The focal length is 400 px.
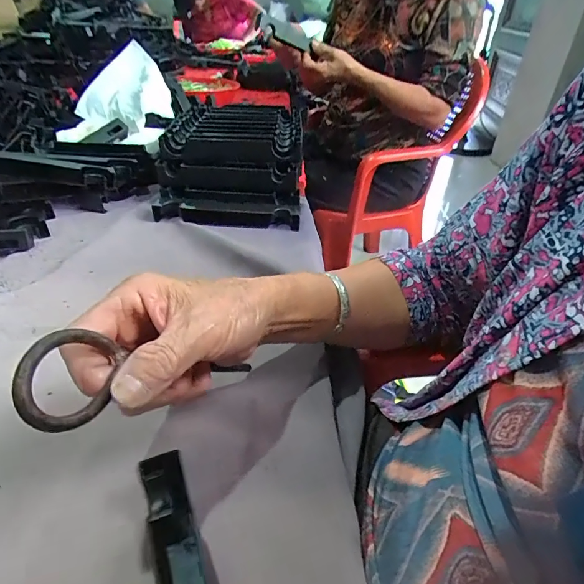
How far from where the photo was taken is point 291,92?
158.5 cm

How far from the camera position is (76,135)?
715 mm

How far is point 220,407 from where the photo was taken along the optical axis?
11.88 inches

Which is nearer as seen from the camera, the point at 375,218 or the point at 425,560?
the point at 425,560

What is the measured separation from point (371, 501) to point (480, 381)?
0.14 meters

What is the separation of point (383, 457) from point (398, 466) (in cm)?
4.1

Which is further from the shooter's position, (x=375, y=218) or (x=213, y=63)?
(x=213, y=63)

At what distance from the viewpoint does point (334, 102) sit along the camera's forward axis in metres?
1.07

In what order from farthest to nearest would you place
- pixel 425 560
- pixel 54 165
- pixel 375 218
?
pixel 375 218 > pixel 54 165 > pixel 425 560

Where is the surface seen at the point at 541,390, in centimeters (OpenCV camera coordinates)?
(12.8, 5.1, 20.8)

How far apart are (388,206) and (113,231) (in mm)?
736

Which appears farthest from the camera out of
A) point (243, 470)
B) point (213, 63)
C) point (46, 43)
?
point (213, 63)

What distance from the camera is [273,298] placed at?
0.26 m

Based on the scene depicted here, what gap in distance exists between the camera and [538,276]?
0.22m

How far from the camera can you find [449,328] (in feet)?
1.22

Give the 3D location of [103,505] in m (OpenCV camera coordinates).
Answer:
(-0.114, 0.129, 0.245)

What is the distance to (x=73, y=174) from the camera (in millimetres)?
534

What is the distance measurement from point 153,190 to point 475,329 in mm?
488

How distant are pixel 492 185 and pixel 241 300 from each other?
196 mm

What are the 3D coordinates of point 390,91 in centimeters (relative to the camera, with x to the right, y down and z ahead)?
(22.4, -45.5, 92.0)

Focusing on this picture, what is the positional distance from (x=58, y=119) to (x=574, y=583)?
865 millimetres

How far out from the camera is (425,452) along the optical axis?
11.41 inches

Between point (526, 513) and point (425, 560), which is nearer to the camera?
point (526, 513)
